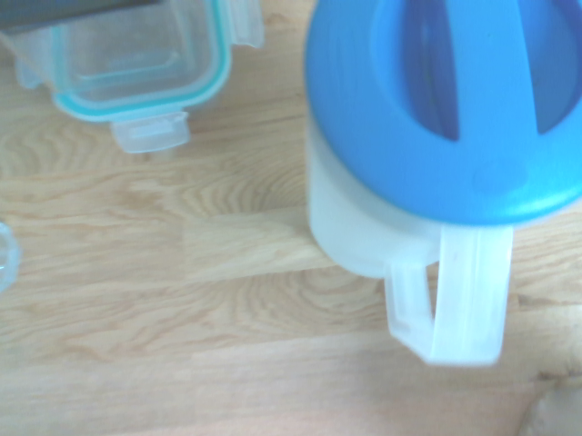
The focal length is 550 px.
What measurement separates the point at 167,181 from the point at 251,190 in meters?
0.07

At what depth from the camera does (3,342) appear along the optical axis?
1.357ft

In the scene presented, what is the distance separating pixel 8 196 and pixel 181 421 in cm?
22.0

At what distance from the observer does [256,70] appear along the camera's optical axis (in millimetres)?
458

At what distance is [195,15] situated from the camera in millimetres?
399

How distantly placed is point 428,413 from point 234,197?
8.53 inches

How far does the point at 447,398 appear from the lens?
1.325 feet

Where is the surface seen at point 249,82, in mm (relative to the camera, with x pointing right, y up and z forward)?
(-35, 108, 455)

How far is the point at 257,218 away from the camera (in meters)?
0.43

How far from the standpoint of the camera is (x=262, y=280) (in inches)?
16.64

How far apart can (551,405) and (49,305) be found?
374 millimetres

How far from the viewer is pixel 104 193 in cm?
43.7

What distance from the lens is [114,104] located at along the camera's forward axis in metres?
0.39

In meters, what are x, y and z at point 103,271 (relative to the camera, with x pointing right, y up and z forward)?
(-0.145, -0.044, 0.424)
